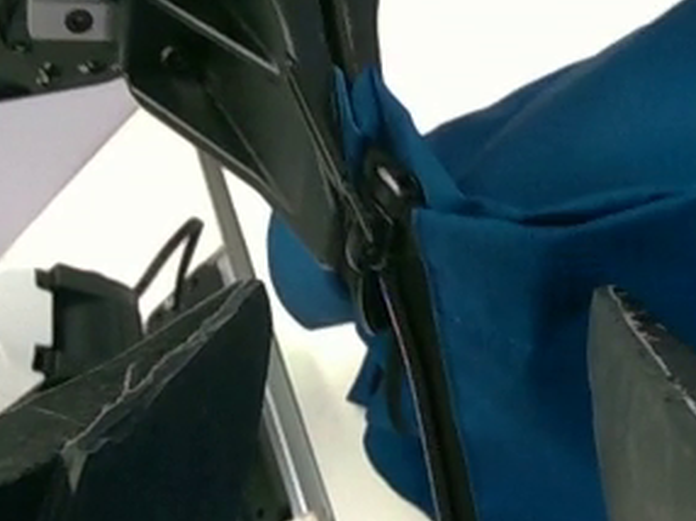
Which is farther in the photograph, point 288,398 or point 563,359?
point 288,398

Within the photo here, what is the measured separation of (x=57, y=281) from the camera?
0.532m

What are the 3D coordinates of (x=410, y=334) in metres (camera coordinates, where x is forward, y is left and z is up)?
(0.169, -0.011, -0.013)

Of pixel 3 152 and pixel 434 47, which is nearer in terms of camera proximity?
pixel 434 47

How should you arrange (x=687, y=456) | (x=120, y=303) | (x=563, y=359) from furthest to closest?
(x=120, y=303) → (x=563, y=359) → (x=687, y=456)

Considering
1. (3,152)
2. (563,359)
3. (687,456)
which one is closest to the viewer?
(687,456)

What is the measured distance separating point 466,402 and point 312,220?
4.3 centimetres

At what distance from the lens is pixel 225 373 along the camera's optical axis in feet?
0.411

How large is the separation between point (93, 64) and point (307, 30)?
0.174 meters

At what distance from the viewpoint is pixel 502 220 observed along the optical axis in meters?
0.158

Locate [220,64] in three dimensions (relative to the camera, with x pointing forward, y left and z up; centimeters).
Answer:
(20.3, 2.6, 4.1)

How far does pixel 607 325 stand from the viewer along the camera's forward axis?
12.4 centimetres

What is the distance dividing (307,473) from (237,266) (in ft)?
0.525

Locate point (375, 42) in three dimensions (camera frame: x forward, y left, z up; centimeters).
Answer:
(17.2, -0.5, 3.9)

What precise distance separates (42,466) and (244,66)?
120 mm

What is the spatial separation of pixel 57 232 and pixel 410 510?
471mm

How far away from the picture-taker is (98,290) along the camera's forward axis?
1.796ft

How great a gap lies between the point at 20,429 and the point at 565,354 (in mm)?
98

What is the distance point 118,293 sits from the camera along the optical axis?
1.832 ft

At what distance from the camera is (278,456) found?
58.2 centimetres

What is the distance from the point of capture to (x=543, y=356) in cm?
16.5

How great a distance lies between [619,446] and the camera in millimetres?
114
